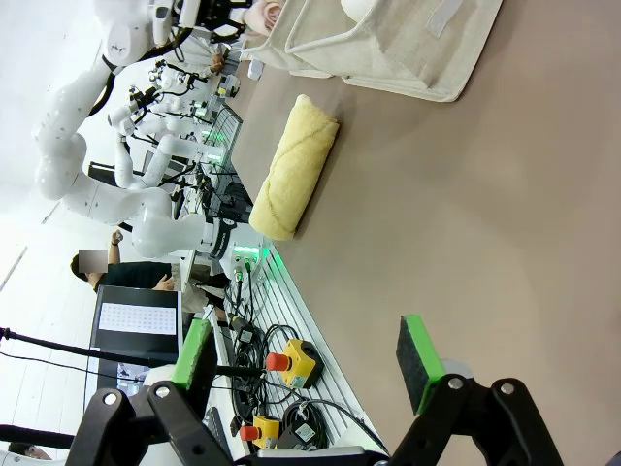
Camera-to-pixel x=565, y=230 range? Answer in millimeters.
Around 205 mm
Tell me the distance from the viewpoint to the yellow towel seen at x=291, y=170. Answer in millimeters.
Around 522 mm
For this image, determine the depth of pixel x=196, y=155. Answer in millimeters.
Around 2032 mm
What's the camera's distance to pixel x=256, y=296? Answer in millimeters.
Around 1053 mm
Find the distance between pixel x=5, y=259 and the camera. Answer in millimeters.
Around 2632 mm
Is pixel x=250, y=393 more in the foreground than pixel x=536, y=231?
No
